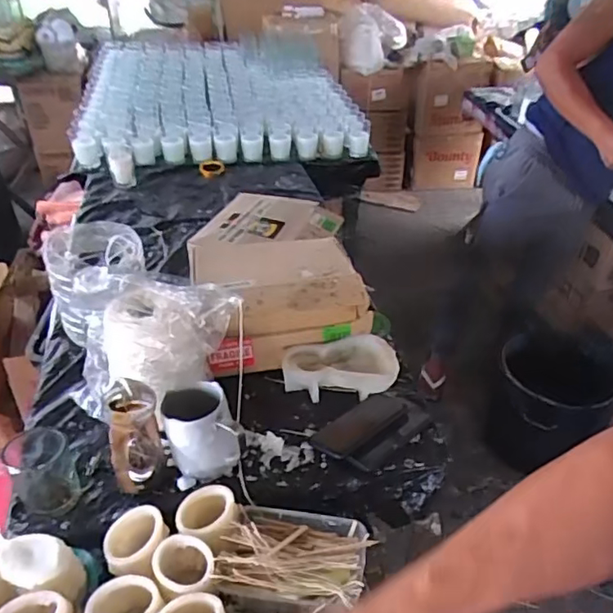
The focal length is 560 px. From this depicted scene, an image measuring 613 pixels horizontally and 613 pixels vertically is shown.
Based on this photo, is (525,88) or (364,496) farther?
(525,88)

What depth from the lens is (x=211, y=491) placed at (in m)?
0.695

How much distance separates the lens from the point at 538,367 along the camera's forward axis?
161.2 cm

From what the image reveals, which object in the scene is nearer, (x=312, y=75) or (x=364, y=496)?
(x=364, y=496)

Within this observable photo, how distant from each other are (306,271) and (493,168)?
3.251 ft

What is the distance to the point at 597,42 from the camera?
1.372m

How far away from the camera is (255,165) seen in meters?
1.622

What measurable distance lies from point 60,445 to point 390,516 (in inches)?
18.01

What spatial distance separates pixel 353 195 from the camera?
1.733m

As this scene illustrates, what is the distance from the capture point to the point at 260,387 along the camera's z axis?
91.0 cm

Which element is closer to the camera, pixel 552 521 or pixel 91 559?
pixel 552 521

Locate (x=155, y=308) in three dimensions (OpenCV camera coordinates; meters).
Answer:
(-0.201, 0.005, 0.777)

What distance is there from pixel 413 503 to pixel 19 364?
1144 mm

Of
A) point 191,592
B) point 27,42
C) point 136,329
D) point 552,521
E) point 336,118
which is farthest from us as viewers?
point 27,42

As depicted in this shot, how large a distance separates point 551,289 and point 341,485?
1.374m

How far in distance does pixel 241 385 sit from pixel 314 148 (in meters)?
0.946

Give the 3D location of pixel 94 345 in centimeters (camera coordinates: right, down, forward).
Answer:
(-28.0, 5.4, 76.8)

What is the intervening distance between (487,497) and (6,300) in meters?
1.547

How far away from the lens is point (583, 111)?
4.466ft

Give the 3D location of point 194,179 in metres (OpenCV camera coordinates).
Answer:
(-0.287, -0.323, 1.530)

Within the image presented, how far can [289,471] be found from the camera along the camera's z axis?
76.6 centimetres

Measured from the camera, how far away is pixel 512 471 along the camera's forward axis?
5.445ft

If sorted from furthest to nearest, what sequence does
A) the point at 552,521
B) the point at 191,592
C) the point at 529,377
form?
the point at 529,377 → the point at 191,592 → the point at 552,521
